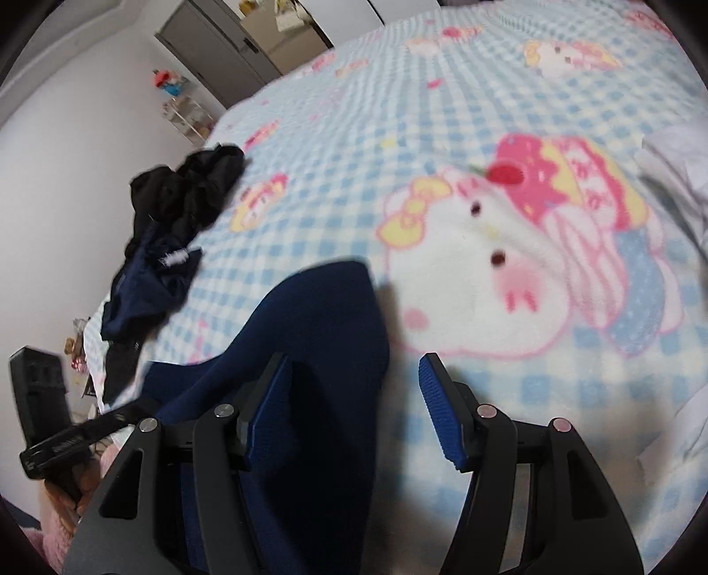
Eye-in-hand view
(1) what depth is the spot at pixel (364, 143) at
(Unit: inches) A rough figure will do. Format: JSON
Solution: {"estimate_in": 11}
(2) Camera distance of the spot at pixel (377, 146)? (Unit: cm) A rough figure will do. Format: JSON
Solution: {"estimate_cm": 27}
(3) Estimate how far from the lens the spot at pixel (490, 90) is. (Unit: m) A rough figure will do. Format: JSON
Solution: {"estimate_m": 0.23}
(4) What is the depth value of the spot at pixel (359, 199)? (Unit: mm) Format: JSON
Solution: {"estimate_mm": 234}
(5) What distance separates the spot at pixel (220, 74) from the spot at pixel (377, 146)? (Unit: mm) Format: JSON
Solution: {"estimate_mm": 3200}
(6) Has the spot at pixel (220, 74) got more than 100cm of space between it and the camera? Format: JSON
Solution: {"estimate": true}
